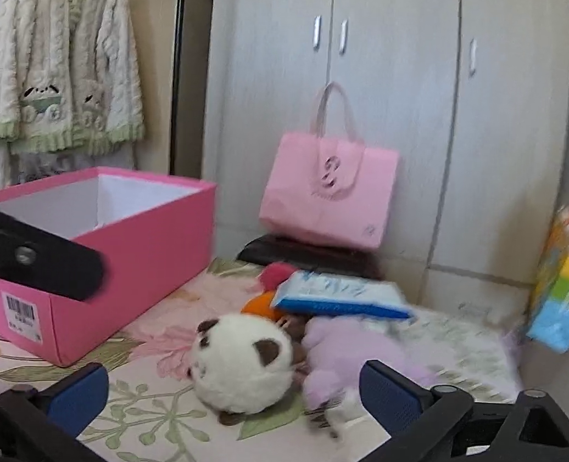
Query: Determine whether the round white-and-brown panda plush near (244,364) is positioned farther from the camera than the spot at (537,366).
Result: no
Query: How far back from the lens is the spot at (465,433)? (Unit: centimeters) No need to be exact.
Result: 8 cm
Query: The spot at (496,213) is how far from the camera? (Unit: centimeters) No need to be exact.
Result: 103 cm
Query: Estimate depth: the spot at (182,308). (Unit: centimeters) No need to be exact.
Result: 42 cm
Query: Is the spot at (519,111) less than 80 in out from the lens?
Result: yes
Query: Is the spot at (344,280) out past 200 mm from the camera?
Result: yes
